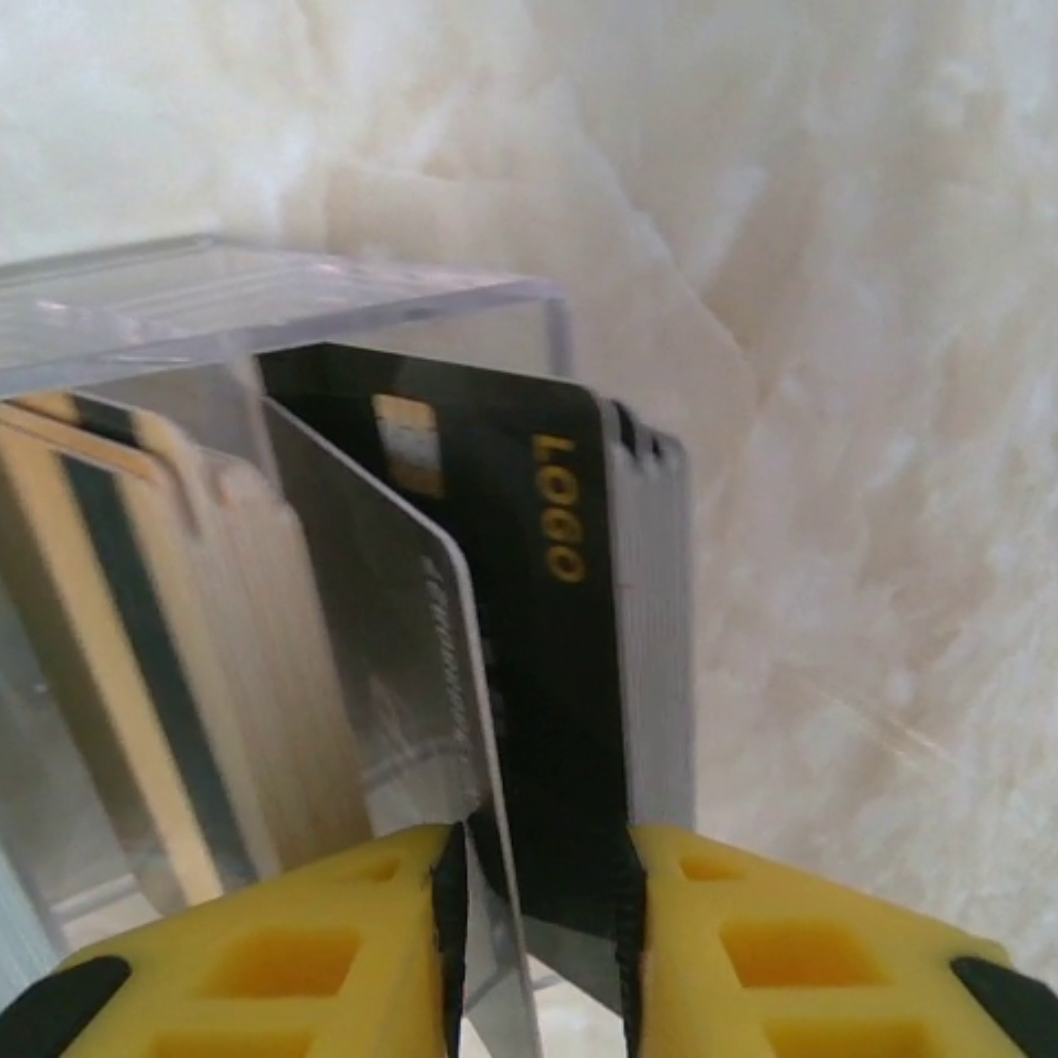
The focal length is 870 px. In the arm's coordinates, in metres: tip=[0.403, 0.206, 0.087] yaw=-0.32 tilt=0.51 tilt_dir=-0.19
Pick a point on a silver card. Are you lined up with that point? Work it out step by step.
Silver card: pixel (395, 662)
Going straight down, the gripper lands at: (529, 848)
Error right in the image ~ -0.010 m
Error up in the image ~ 0.020 m
Image right, in the arm's axes = (cos(yaw), sin(yaw)) = (cos(-0.32), sin(-0.32)) = (0.949, -0.315)
Image up, in the arm's axes = (-sin(yaw), cos(yaw)) = (0.315, 0.949)
Move = error right * image right + error up * image up = -0.010 * (0.949, -0.315) + 0.020 * (0.315, 0.949) = (-0.003, 0.022) m
New position = tip + move = (0.403, 0.206) + (-0.003, 0.022) = (0.400, 0.228) m
Distance to move = sqrt((-0.003)**2 + 0.022**2) = 0.022 m
Lined up (within 0.02 m)? 0.022 >= 0.02, so no
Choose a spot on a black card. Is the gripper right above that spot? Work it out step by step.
Black card: pixel (549, 640)
Going straight down, the gripper lands at: (529, 848)
Error right in the image ~ 0.002 m
Error up in the image ~ 0.026 m
Image right, in the arm's axes = (cos(yaw), sin(yaw)) = (cos(-0.32), sin(-0.32)) = (0.949, -0.315)
Image up, in the arm's axes = (-sin(yaw), cos(yaw)) = (0.315, 0.949)
Move = error right * image right + error up * image up = 0.002 * (0.949, -0.315) + 0.026 * (0.315, 0.949) = (0.010, 0.024) m
New position = tip + move = (0.403, 0.206) + (0.010, 0.024) = (0.413, 0.230) m
Distance to move = sqrt(0.010**2 + 0.024**2) = 0.026 m
Lined up (within 0.02 m)? 0.026 >= 0.02, so no
